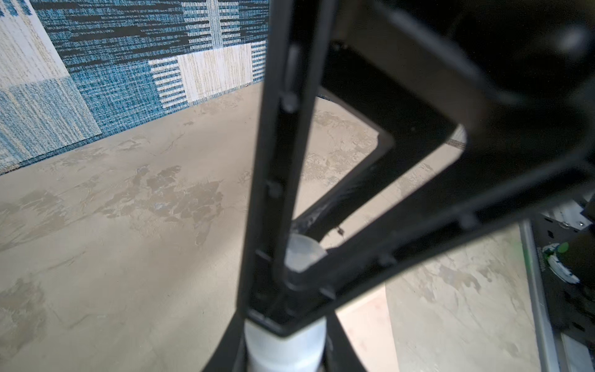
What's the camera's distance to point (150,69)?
19.0 inches
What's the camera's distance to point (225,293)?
9.3 inches
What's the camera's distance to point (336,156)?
17.4 inches
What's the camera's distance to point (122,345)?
7.8 inches
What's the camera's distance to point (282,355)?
2.3 inches
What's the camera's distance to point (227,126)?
19.5 inches
